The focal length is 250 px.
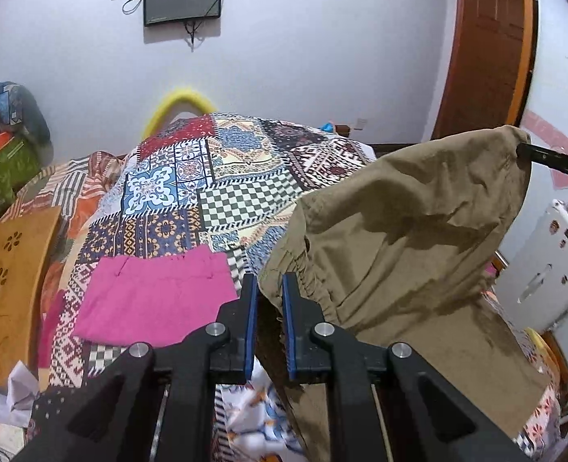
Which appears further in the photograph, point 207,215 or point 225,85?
point 225,85

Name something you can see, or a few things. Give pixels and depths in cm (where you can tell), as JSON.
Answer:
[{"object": "wooden lap table", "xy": [5, 293]}, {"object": "patchwork bedspread", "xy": [197, 183], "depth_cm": 52.5}]

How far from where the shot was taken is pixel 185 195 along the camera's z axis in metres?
0.50

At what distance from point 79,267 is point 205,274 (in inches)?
10.85

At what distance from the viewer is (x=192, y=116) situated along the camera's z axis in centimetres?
128.3

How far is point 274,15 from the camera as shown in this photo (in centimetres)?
102.6

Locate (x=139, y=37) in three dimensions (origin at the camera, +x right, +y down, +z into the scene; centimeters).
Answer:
(-74.3, -100.6, 84.5)

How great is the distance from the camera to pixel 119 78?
953 millimetres

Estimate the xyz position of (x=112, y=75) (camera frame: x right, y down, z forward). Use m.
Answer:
(-0.922, -0.832, 0.917)

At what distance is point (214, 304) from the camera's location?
0.33m

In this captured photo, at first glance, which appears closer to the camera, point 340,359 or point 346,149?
point 340,359

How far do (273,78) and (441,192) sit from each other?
147.2cm

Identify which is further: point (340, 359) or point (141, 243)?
point (141, 243)

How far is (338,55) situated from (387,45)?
44.7 centimetres

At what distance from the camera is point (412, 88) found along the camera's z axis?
1.68m

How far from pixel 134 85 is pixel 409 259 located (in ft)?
4.88

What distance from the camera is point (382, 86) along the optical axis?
1592 millimetres

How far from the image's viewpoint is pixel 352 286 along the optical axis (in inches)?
6.50
